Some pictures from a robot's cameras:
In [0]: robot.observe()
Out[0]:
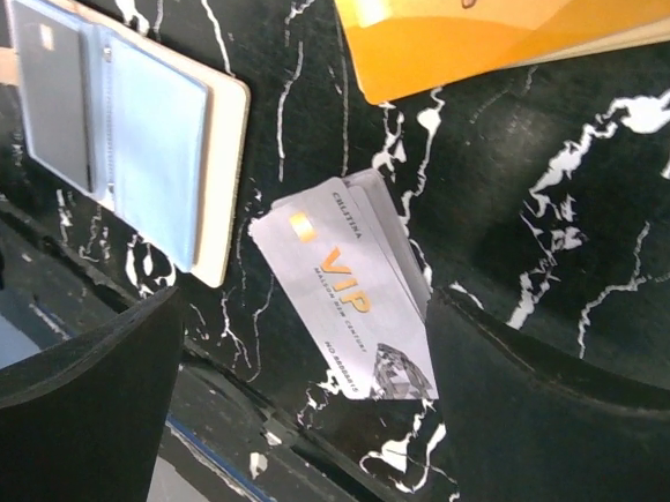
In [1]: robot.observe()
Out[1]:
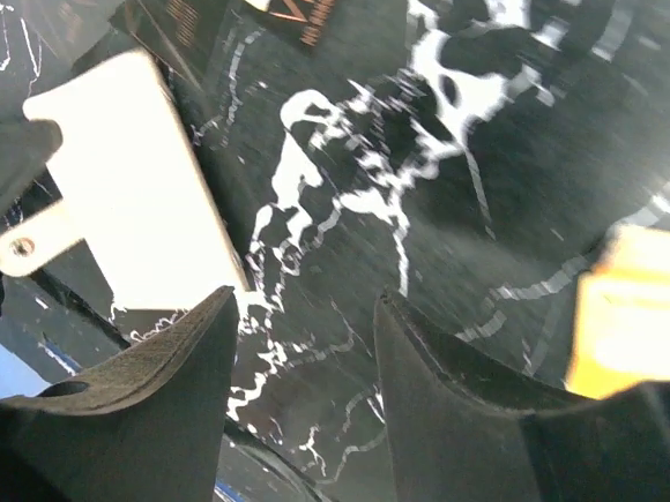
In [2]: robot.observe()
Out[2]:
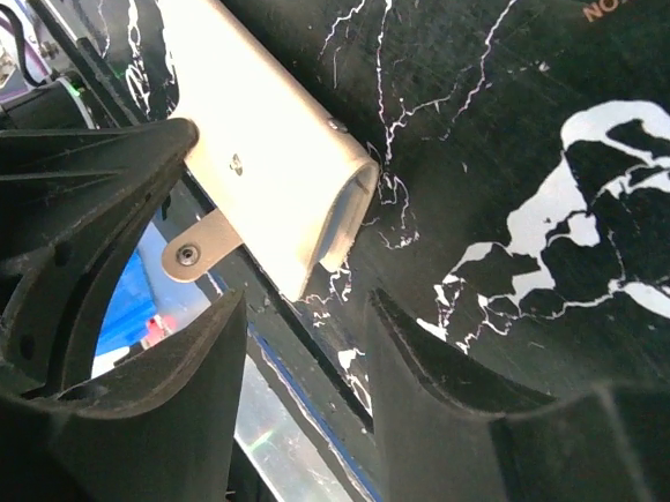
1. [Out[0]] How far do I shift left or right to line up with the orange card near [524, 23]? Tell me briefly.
For the orange card near [524, 23]: 0.054 meters right.
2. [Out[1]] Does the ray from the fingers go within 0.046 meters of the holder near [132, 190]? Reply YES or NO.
NO.
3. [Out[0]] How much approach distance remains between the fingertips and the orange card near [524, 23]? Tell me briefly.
Approximately 0.033 meters.
